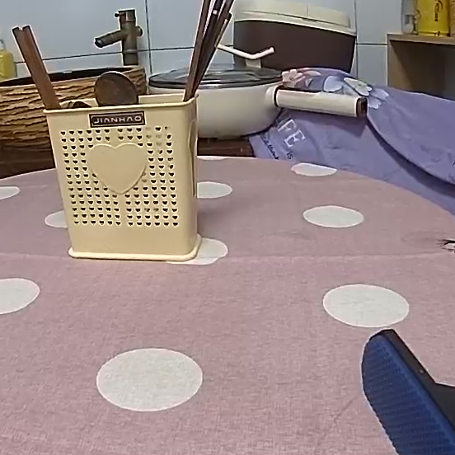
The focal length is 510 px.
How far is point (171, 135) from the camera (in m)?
0.455
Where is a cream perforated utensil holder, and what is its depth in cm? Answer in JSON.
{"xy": [123, 159], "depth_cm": 47.3}
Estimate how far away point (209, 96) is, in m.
0.937
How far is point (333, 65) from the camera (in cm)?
112.9
